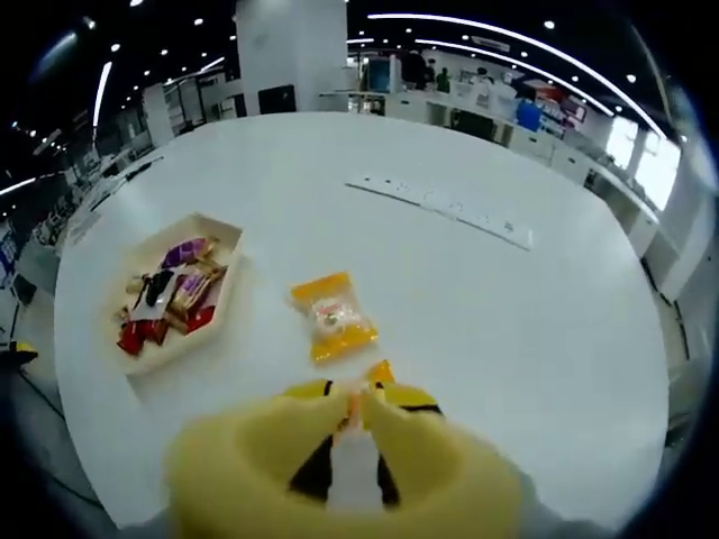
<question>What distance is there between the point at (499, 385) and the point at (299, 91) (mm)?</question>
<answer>2898 millimetres</answer>
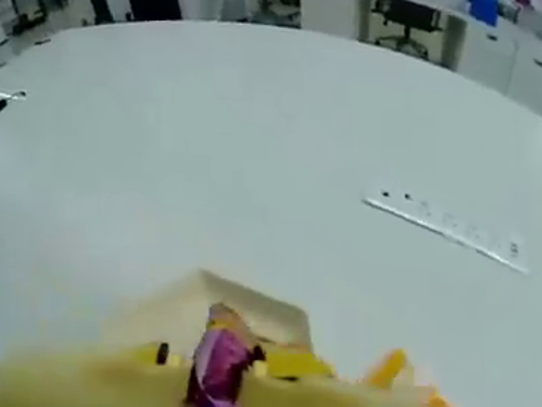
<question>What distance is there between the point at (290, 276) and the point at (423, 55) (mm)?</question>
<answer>3050 millimetres</answer>
